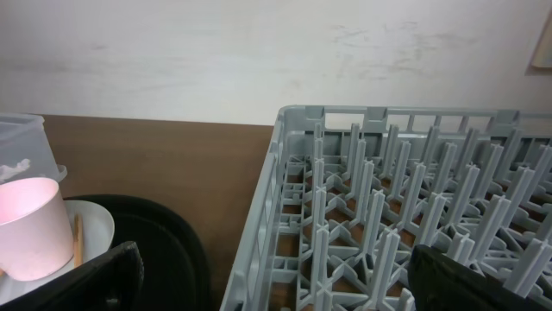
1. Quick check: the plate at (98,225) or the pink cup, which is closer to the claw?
It's the pink cup.
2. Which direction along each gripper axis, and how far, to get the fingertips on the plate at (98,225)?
The hand-frame displacement from the fingertips to the plate at (98,225) is 21.9 cm to the left, 15.2 cm down and 20.4 cm forward.
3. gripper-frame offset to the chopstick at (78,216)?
Measured from the fingertips in the end effector's frame, the chopstick at (78,216) lies 25.4 cm to the left, 15.1 cm down and 22.0 cm forward.
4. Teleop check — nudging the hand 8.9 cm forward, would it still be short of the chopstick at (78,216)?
yes
